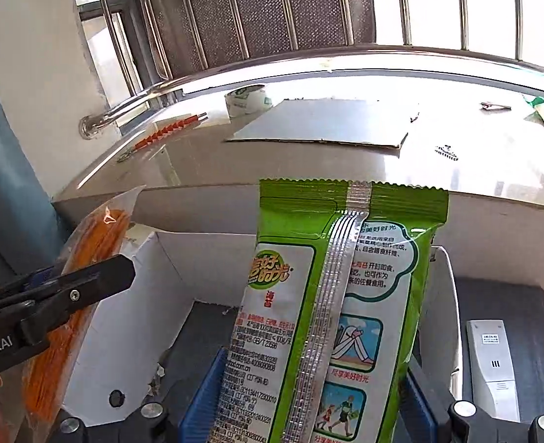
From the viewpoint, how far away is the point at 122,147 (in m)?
0.693

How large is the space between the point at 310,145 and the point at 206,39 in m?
0.538

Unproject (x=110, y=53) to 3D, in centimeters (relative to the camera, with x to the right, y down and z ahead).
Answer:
(-48.8, -51.7, 70.8)

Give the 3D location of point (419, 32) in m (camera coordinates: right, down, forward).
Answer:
(0.294, -0.426, 0.503)

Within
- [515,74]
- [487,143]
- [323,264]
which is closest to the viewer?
[323,264]

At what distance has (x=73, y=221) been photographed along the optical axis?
1.835 ft

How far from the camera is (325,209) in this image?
11.4 cm

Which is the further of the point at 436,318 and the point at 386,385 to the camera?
the point at 436,318

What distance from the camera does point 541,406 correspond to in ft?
0.522

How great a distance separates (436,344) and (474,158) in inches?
9.48

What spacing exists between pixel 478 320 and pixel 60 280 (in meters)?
0.347

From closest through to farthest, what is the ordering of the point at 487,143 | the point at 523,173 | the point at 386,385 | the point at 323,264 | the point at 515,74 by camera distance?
the point at 386,385 → the point at 323,264 → the point at 523,173 → the point at 487,143 → the point at 515,74

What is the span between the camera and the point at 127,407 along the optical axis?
9.72 inches

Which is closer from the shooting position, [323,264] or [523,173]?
[323,264]

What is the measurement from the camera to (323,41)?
0.605 metres

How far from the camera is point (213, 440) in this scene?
0.086 m

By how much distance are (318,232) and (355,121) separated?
1.226 feet

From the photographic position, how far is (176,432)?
61 millimetres

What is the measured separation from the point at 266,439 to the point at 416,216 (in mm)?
91

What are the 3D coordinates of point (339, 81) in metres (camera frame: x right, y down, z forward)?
(0.155, -0.353, 0.686)

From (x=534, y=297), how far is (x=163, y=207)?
0.515 meters

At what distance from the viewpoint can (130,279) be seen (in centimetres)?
14.5

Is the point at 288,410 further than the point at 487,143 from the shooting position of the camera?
No
